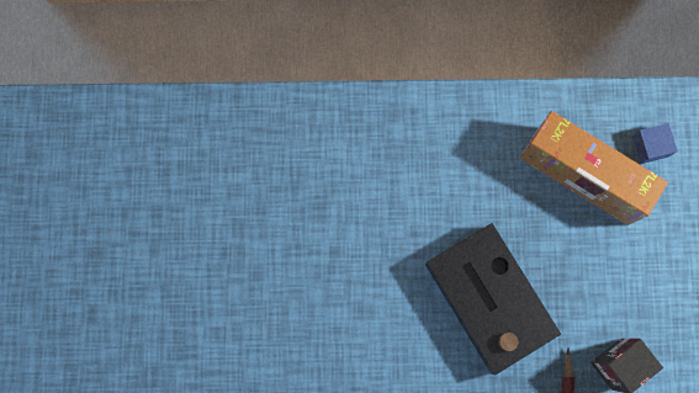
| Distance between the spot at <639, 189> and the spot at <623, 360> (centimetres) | 13.1 centimeters |
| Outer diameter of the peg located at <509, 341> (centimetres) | 1.4 centimeters |
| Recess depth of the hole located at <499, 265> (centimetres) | 1.9 centimeters |
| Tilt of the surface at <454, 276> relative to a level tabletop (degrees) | 0 degrees |
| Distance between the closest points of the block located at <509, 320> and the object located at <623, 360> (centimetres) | 3.6 centimeters |
